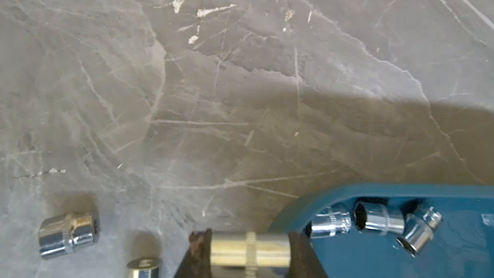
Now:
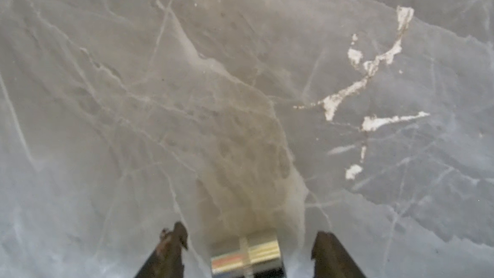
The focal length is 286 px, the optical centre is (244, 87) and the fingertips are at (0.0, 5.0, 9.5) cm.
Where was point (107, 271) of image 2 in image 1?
[39, 110]
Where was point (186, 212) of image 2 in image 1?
[89, 71]
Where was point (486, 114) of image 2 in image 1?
[269, 2]
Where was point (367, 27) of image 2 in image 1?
out of view
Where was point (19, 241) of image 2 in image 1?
out of view
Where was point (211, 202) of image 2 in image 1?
[105, 64]
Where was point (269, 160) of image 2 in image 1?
[140, 37]
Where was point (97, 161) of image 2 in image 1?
[28, 47]
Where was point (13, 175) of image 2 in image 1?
out of view
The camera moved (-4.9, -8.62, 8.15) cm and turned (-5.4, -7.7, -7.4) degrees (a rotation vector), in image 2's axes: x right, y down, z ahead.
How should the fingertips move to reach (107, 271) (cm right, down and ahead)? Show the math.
Same point in image 1: (39, 110)
Lens distortion: small
Corrected for the turn = (39, 110) rotated by (5.4, 7.7, 7.4) degrees = (93, 60)
Parallax in y = 60 − 271 = -211 px
Pixels from centre = 60 − 87 = -27 px
Depth = (focal length × move down − pixels from centre × move ahead) / parallax = (286 × (-8.62) − (-27) × 8.15) / (-211) = (-2465.32 − (-220.05)) / (-211) = -2245.27 / (-211) = 10.6 cm
Right of the camera ≈ -5.1 cm
Down from the camera ≈ 6.4 cm
From the fingertips = (right, down, depth) − fingertips = (-5.1, 6.4, 10.6) − (0.0, 5.0, 9.5) = (-5.1, 1.4, 1.1) cm
Between the fingers? no
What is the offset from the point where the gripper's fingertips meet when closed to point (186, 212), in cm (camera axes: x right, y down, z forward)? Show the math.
Same point in image 1: (89, 71)
Lens distortion: small
Corrected for the turn = (89, 71) rotated by (5.4, 7.7, 7.4) degrees = (139, 29)
Parallax in y = 29 − 212 = -183 px
Pixels from centre = 29 − 87 = -58 px
Depth = (focal length × move down − pixels from centre × move ahead) / parallax = (286 × (-8.62) − (-58) × 8.15) / (-183) = (-2465.32 − (-472.7)) / (-183) = -1992.62 / (-183) = 10.9 cm
Right of the camera ≈ -2.2 cm
Down from the camera ≈ 4.5 cm
From the fingertips = (right, down, depth) − fingertips = (-2.2, 4.5, 10.9) − (0.0, 5.0, 9.5) = (-2.2, -0.5, 1.4) cm
Between the fingers? maybe
